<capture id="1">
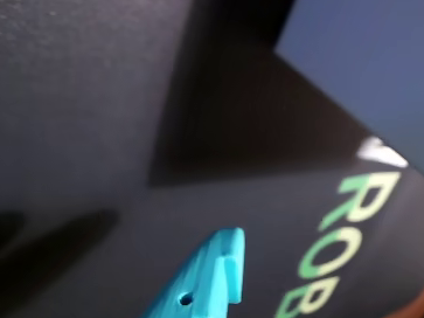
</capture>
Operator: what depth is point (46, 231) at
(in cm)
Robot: That's 11.4 cm.
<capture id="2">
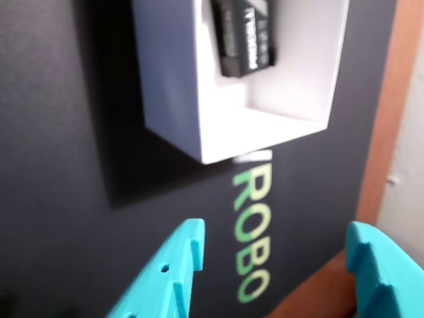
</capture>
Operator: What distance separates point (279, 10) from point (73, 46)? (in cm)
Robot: Around 17.4 cm.
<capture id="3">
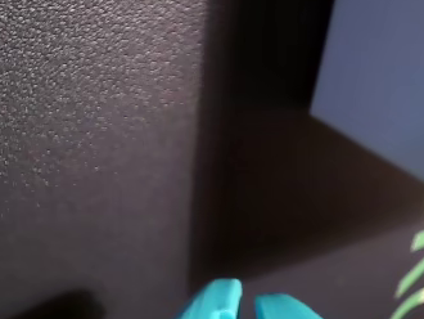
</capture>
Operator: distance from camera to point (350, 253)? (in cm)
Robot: Depth: 17.7 cm.
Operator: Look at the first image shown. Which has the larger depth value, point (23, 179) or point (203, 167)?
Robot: Point (203, 167) is further away.
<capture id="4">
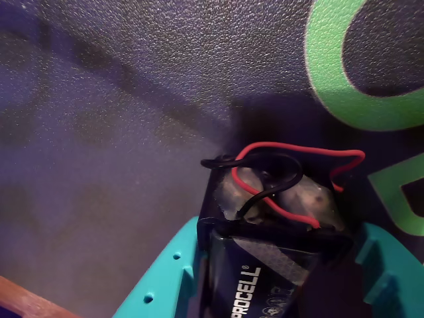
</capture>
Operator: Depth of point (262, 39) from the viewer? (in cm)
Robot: Approximately 9.2 cm.
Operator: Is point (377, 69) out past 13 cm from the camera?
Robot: Nope
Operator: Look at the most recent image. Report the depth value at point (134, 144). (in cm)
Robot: It's about 12.8 cm away.
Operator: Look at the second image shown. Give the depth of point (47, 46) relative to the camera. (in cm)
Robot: I'd estimate 17.2 cm.
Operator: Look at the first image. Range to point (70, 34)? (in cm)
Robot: Point (70, 34) sits about 8.8 cm away.
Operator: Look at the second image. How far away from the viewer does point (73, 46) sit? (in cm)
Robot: The depth is 18.1 cm.
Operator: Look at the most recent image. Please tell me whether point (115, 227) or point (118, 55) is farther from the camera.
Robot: Point (115, 227) is farther.
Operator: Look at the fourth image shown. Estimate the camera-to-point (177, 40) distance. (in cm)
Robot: 9.9 cm from the camera.
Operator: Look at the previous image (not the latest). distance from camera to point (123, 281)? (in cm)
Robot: Around 12.4 cm.
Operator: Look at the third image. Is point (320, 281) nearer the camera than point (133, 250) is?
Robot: Nope
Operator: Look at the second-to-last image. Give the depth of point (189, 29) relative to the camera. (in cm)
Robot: Looks like 10.7 cm.
